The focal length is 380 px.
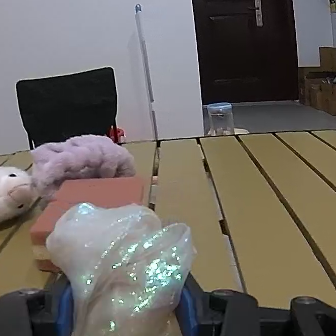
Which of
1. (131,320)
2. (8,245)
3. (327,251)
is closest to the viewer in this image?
(131,320)

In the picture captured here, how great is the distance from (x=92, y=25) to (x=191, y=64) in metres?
0.48

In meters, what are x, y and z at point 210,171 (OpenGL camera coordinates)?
(0.048, -0.004, -0.425)

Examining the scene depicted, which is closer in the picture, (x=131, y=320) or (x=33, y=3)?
(x=131, y=320)

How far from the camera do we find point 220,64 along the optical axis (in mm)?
3845

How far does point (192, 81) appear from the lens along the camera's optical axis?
170.1 cm

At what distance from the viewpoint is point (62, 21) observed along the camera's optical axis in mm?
1599

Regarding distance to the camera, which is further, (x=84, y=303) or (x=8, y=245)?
(x=8, y=245)

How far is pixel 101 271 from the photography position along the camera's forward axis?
0.11 m

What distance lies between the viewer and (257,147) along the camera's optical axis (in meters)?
0.50

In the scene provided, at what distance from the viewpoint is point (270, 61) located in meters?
3.83

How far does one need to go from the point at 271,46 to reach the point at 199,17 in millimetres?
807

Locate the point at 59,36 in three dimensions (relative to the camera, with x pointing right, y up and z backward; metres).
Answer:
(-0.487, 0.617, -1.619)

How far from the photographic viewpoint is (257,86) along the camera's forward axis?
3.90 m

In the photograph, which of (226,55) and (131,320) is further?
(226,55)

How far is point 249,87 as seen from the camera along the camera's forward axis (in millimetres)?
3908

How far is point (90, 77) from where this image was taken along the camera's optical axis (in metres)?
1.25

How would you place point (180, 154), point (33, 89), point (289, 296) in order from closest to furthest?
point (289, 296)
point (180, 154)
point (33, 89)

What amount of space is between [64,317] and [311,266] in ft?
0.59

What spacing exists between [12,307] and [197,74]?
1.69 meters

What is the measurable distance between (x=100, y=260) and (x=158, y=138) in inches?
65.50

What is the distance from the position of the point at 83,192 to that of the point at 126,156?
0.07 m

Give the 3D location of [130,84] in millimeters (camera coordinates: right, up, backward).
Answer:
(-170, 383, -1699)
